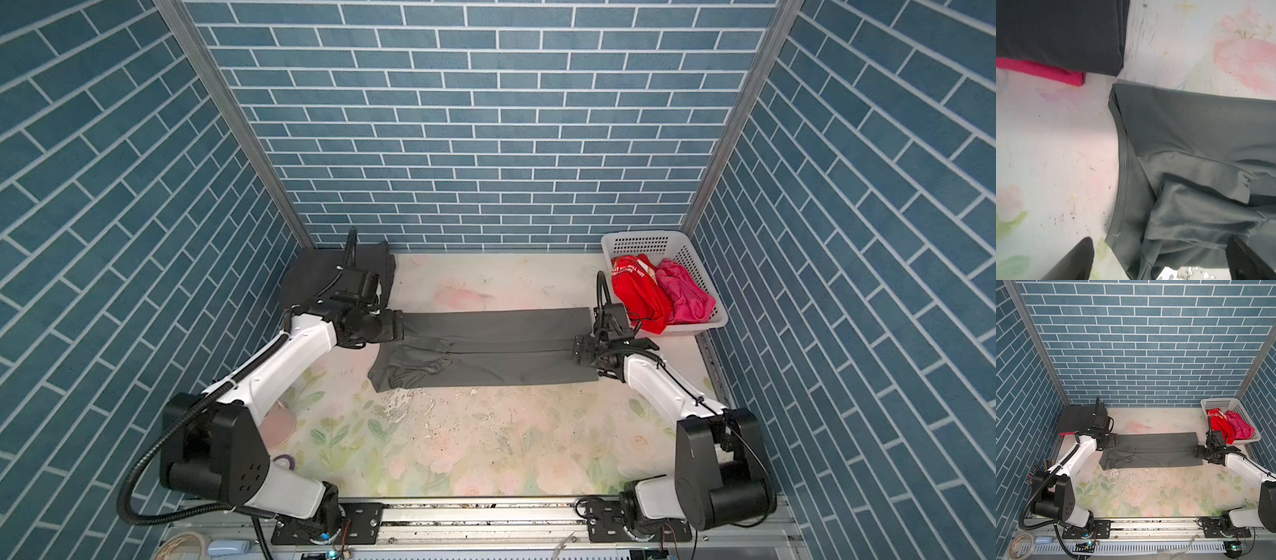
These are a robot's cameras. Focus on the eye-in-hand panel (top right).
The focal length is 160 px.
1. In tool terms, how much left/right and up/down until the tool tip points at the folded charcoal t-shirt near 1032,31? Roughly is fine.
Left: 137mm / up: 122mm.
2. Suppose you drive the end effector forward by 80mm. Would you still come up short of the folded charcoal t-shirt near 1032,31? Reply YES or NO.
YES.
